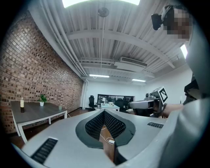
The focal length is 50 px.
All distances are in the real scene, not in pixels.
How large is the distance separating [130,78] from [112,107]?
3.026 meters

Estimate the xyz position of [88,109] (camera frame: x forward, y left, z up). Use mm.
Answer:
(3527, 1255, -2036)

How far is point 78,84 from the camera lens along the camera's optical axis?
318.5 centimetres

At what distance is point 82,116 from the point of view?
0.207 feet

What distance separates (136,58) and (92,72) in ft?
9.698

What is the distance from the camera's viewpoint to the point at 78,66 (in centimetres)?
224.9

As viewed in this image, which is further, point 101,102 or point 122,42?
point 101,102

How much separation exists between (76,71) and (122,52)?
2658mm

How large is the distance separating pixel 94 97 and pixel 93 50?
130.94 inches

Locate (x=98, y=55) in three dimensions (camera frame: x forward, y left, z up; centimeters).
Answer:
(206.1, 29.5, 128.3)

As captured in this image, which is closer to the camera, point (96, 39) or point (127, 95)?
point (96, 39)

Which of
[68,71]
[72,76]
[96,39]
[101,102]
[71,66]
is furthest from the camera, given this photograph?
[101,102]

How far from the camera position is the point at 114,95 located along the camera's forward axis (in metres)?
4.294

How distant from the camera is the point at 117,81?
3780 mm

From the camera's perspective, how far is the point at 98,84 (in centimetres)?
419.0

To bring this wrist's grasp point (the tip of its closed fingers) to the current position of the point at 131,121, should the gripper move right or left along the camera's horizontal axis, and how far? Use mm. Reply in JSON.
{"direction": "right", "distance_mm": 25}

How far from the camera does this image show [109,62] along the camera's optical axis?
6.769 ft

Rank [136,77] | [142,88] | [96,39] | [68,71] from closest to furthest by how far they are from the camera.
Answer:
[96,39]
[68,71]
[136,77]
[142,88]

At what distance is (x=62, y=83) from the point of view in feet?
5.590

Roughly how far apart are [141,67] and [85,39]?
8.759 ft

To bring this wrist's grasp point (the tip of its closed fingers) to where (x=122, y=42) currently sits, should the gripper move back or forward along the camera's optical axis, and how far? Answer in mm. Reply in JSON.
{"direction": "forward", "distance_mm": 1263}

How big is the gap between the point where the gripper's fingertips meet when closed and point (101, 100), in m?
4.212

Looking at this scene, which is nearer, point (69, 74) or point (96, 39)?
point (96, 39)

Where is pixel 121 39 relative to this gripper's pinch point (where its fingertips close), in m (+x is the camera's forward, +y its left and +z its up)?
(0.924, -0.424, 1.234)

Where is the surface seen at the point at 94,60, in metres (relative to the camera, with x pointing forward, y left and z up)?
(2.024, 0.457, 1.036)

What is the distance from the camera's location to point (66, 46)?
3.767 ft

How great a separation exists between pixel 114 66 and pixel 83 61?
1.648m
